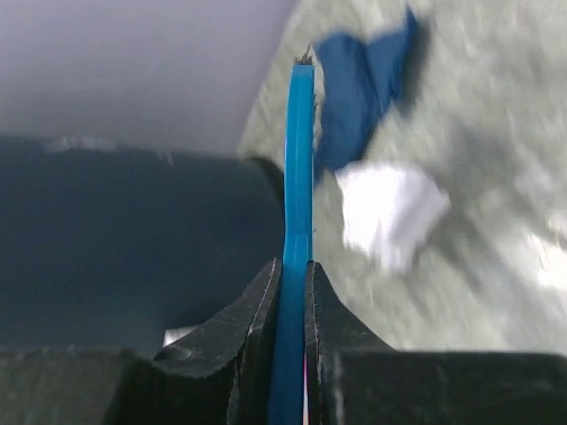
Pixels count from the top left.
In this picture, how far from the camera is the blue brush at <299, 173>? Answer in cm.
14.3 centimetres
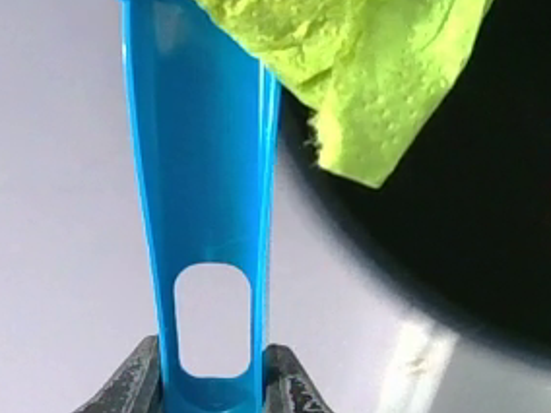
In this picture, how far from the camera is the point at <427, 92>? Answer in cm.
10.1 centimetres
